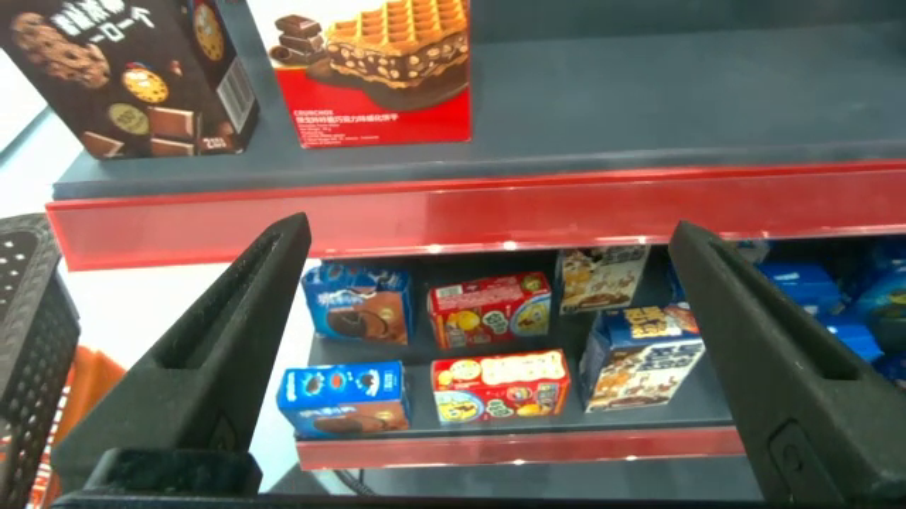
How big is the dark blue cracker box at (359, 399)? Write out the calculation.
True span ≈ 13.3 cm
Endpoints: (278, 405), (405, 396)
Span in pixels = sqrt((405 - 278)^2 + (405 - 396)^2) = 127 px
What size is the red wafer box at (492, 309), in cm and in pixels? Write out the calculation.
True span ≈ 14.6 cm
Endpoints: (430, 318), (549, 301)
Span in pixels = sqrt((549 - 430)^2 + (318 - 301)^2) = 120 px
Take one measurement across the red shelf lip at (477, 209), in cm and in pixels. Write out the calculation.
True span ≈ 3.9 cm
Endpoints: (476, 178), (479, 250)
Span in pixels = sqrt((479 - 476)^2 + (250 - 178)^2) = 72 px
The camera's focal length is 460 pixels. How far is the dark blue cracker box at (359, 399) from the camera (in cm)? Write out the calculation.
Depth = focal length * true span / span in pixels = 460 * 13.3 / 127 = 48.2 cm
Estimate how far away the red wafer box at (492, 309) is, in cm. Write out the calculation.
Depth = focal length * true span / span in pixels = 460 * 14.6 / 120 = 56.0 cm
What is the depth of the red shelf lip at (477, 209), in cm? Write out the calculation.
Depth = focal length * true span / span in pixels = 460 * 3.9 / 72 = 24.9 cm
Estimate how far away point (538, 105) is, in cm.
26.9
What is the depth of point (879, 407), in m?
0.074
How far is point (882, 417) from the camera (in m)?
0.072
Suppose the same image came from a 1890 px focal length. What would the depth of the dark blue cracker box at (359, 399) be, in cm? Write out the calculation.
Depth = focal length * true span / span in pixels = 1890 * 13.3 / 127 = 197.9 cm
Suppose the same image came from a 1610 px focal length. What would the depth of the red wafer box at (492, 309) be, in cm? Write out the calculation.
Depth = focal length * true span / span in pixels = 1610 * 14.6 / 120 = 195.9 cm
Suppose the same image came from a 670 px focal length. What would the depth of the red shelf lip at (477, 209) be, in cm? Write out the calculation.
Depth = focal length * true span / span in pixels = 670 * 3.9 / 72 = 36.3 cm
